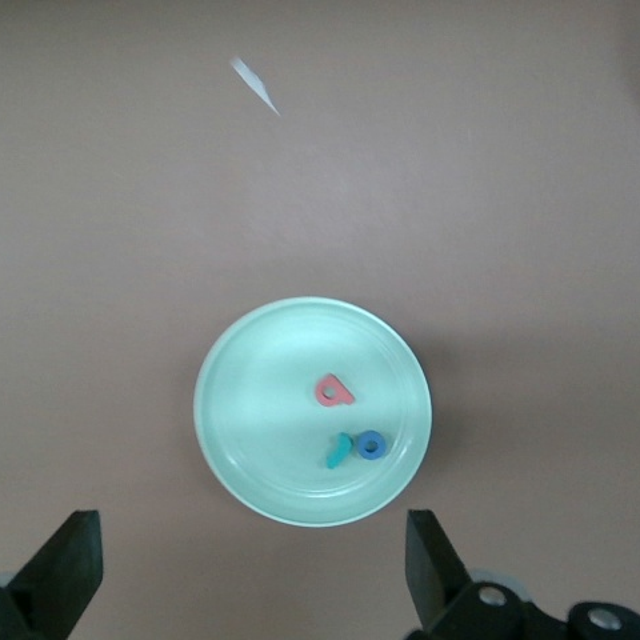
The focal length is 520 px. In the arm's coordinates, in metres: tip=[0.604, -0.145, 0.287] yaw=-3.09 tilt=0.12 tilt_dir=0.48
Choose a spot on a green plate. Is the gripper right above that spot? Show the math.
Green plate: at (267, 436)
Going straight down, the gripper lands at: (313, 352)
Error right in the picture ≈ -0.041 m
Error up in the picture ≈ -0.074 m
Picture right, in the arm's axes = (cos(yaw), sin(yaw)) = (cos(-3.09), sin(-3.09)) = (-0.999, -0.052)
Picture up, in the arm's axes = (-sin(yaw), cos(yaw)) = (0.052, -0.999)
Move = error right × picture right + error up × picture up = -0.041 × (-0.999, -0.052) + (-0.074) × (0.052, -0.999) = (0.037, 0.076) m
Goal = tip + move = (0.604, -0.145) + (0.037, 0.076) = (0.641, -0.069) m
Length of the move = √(0.037² + 0.076²) = 0.085 m
Lined up (within 0.02 m)? 0.085 ≥ 0.02, so no
